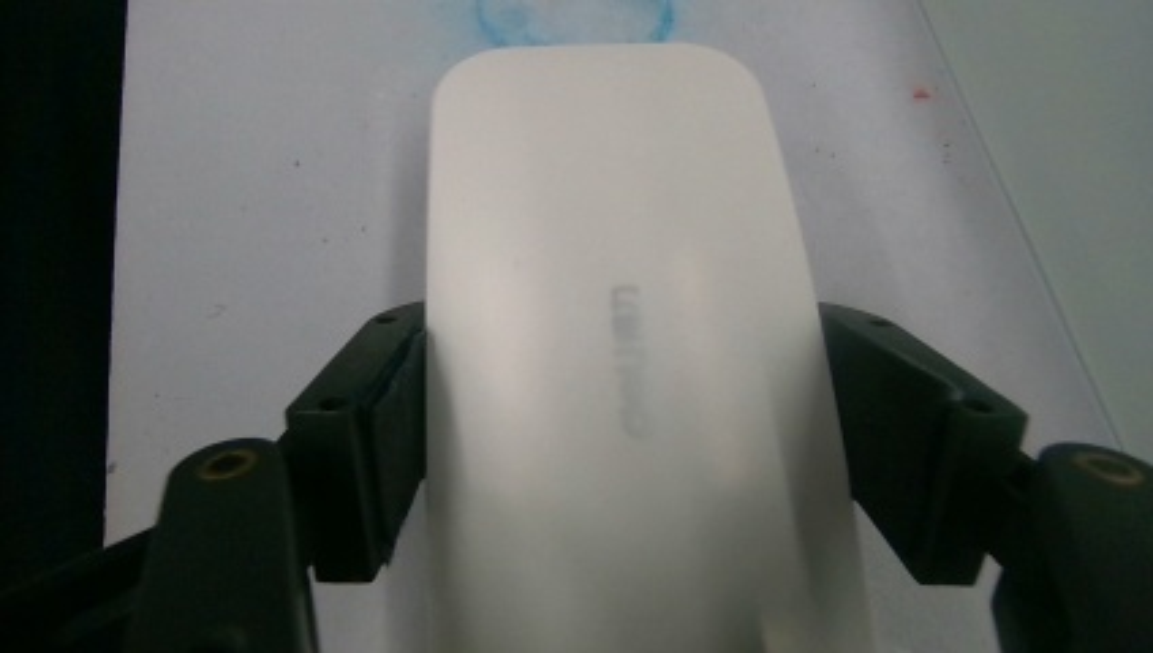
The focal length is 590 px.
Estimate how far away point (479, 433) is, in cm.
8.3
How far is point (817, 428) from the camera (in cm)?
8.6
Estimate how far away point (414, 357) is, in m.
0.084
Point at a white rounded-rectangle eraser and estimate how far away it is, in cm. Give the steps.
Position in the image: (643, 531)
Edge pixels: (431, 349), (822, 349)
Span in pixels = 822 - 431 = 391 px
Real span ≈ 5.8 cm
Distance = focal length * real span / span in pixels = 590 * 5.8 / 391 = 8.8 cm
